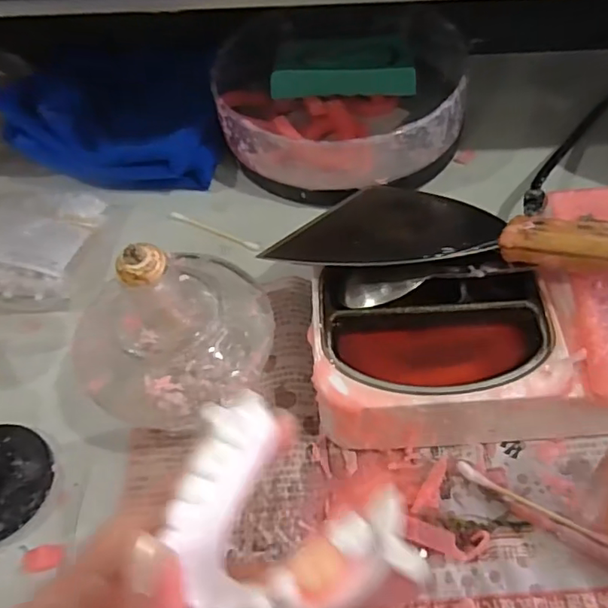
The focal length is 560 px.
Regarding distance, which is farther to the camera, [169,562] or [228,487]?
[228,487]

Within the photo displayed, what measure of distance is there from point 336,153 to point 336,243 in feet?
0.339

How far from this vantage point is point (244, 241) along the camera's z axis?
0.378 meters

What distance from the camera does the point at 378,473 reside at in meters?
0.276

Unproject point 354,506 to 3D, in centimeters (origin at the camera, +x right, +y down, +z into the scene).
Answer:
(2.5, 9.7, 26.6)

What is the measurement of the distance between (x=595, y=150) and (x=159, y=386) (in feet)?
1.186

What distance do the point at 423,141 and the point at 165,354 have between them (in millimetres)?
220

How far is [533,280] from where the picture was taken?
277 millimetres

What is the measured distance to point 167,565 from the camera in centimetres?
13.1

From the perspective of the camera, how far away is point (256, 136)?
0.369 m

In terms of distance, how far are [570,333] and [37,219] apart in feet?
1.065

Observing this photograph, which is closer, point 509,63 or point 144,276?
point 144,276

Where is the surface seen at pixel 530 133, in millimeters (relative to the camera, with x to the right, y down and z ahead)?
(179, -134, 424)

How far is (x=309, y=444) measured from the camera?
288 mm

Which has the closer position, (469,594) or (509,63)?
(469,594)

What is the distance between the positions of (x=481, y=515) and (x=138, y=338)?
18.2 centimetres

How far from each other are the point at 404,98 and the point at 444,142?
0.080 metres

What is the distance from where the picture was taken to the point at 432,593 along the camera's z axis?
246 millimetres

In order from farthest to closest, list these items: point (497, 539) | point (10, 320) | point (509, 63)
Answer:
point (509, 63) > point (10, 320) > point (497, 539)

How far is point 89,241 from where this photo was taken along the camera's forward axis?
0.369 meters

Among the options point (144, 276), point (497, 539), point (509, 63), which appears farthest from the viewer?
point (509, 63)

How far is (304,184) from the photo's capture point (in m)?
0.380

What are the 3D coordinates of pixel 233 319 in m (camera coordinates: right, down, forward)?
(-0.032, 0.007, 0.264)
